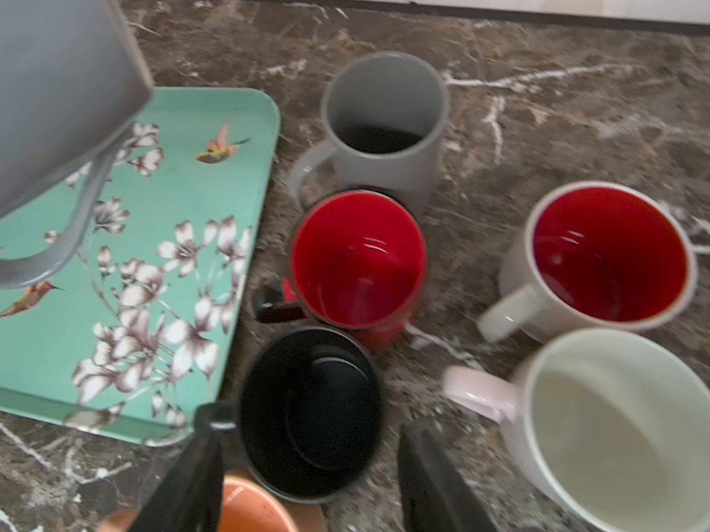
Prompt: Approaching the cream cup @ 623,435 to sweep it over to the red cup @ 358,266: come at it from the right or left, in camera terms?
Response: right

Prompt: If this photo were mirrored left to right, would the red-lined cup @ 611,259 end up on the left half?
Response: yes

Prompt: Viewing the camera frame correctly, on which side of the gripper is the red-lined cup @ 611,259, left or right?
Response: right

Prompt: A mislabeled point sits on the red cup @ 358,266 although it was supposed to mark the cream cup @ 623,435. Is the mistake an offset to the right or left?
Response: left

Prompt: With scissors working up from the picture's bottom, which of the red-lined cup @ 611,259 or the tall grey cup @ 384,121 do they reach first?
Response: the red-lined cup

